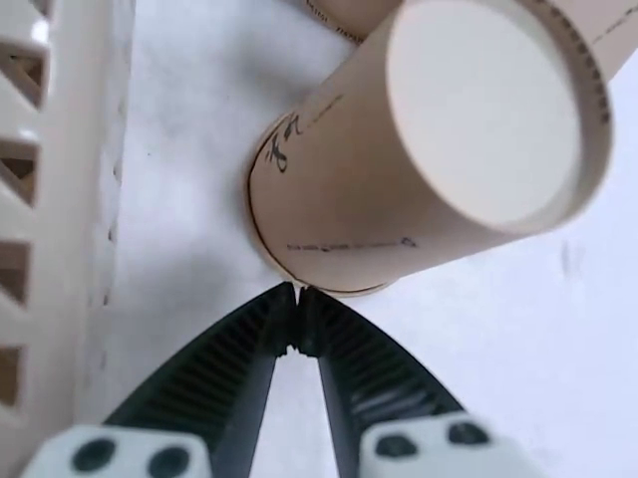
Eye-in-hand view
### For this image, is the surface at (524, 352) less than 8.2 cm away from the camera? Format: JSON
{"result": false}

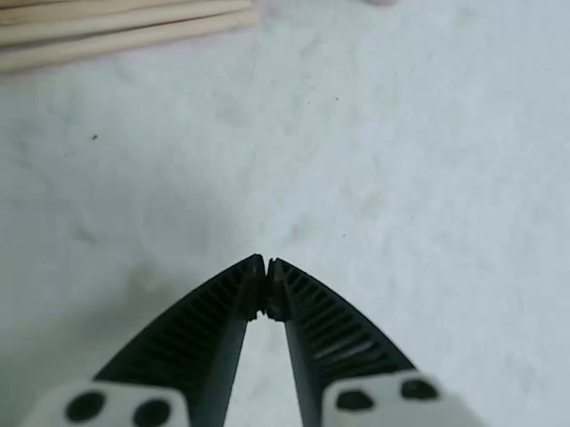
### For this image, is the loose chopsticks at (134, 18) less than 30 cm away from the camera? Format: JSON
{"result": true}

